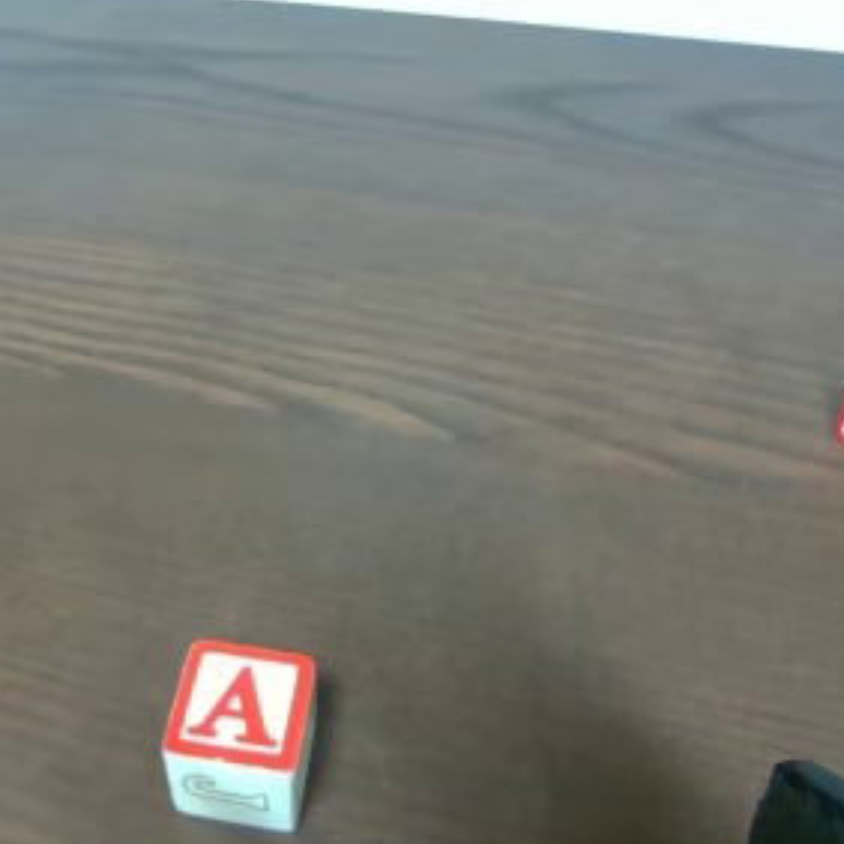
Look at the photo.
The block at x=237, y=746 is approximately 3.1 cm in width.
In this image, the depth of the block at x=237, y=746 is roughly 21.3 cm.
